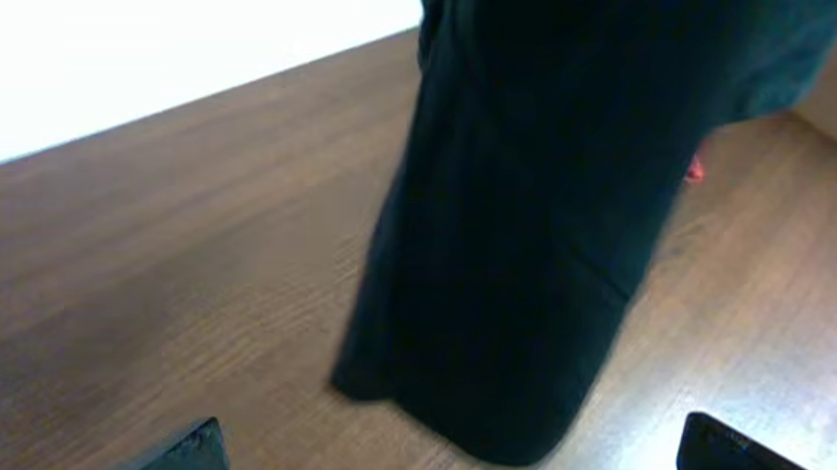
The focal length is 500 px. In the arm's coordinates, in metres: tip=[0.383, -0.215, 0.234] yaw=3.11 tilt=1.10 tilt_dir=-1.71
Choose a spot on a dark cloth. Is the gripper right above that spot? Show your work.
Dark cloth: pixel (524, 217)
Going straight down, the gripper lands: below the picture
Offset right in the picture ≈ 0.009 m
Offset up in the picture ≈ 0.037 m
Picture right, in the arm's axes = (cos(yaw), sin(yaw)) = (cos(3.11), sin(3.11)) = (-1.000, 0.032)
Picture up, in the arm's axes = (-sin(yaw), cos(yaw)) = (-0.032, -1.000)
Move = offset right × picture right + offset up × picture up = 0.009 × (-1.000, 0.032) + 0.037 × (-0.032, -1.000) = (-0.010, -0.037) m
Goal = tip + move = (0.383, -0.215) + (-0.010, -0.037) = (0.373, -0.252) m
Distance to move = √((-0.010)² + (-0.037)²) = 0.038 m
Lined up (within 0.02 m)? 0.038 ≥ 0.02, so no
